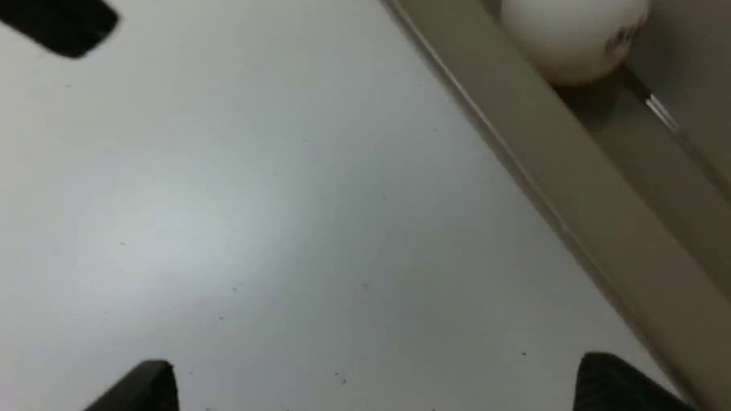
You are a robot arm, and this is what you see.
camera depth of the spot at (252, 31) ... 11 inches
dist the spot at (431, 388) to the spot at (252, 31) ... 6 inches
estimated 3D distance, the spot at (11, 175) to the spot at (479, 71) ... 8 inches
real distance the spot at (555, 265) to the spot at (325, 134) ... 4 inches
the spot at (555, 265) depth from viewpoint ... 9 inches
the spot at (431, 388) observed depth ... 9 inches
